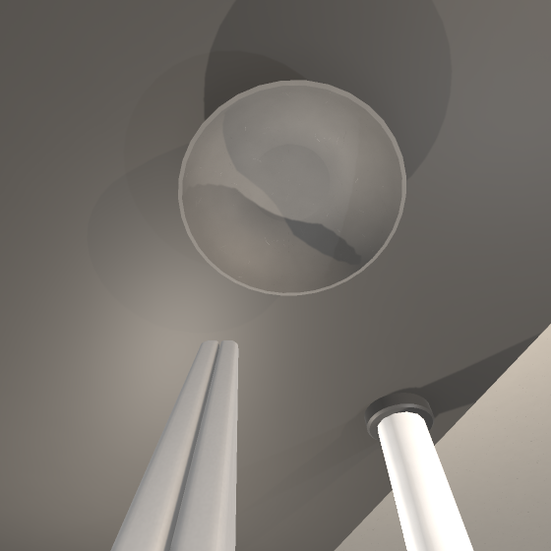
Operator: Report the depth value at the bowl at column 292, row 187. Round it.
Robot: approx. 32 cm
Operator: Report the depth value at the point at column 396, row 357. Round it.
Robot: approx. 45 cm
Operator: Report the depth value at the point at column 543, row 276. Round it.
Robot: approx. 38 cm
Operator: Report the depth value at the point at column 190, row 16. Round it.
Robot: approx. 25 cm
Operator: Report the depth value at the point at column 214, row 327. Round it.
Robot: approx. 42 cm
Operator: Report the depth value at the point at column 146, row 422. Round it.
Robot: approx. 52 cm
